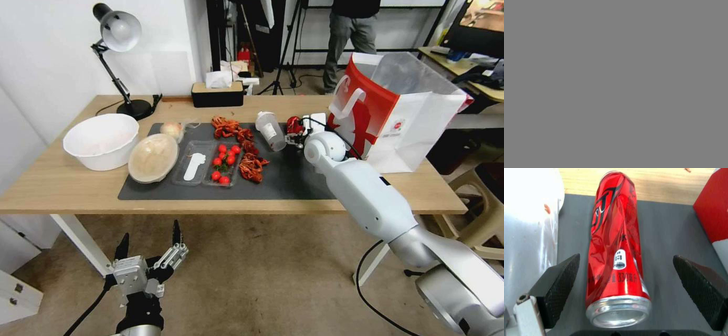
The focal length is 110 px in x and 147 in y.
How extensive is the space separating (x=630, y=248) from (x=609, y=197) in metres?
0.06

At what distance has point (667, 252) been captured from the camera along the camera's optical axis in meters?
0.17

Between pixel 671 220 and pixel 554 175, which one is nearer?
pixel 554 175

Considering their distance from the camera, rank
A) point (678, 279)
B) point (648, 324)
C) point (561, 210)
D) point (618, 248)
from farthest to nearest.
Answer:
point (561, 210) → point (678, 279) → point (648, 324) → point (618, 248)

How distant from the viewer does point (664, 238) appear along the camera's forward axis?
17.9 centimetres

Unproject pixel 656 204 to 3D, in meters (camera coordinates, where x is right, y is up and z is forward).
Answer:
(0.077, 0.070, 0.217)

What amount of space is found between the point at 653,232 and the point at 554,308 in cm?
15.8

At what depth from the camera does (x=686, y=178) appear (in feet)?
0.89

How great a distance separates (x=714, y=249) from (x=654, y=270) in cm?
10.6

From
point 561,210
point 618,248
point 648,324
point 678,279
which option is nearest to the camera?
point 618,248

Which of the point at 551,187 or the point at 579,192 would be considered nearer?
the point at 551,187

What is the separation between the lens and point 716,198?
0.16 m

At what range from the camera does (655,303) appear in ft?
0.44

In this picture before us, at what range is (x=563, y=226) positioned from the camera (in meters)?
0.18

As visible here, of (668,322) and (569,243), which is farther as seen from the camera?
(569,243)

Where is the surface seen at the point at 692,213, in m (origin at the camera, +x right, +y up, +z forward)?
(0.143, 0.055, 0.211)

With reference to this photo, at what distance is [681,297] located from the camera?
138 millimetres

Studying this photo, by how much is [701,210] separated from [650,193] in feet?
0.31

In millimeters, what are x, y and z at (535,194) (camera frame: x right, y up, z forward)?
(-82, 45, 114)

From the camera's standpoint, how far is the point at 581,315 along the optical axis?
0.407ft

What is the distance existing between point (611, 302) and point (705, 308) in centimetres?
6.8

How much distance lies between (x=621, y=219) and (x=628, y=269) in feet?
0.14

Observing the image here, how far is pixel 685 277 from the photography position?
0.10 meters
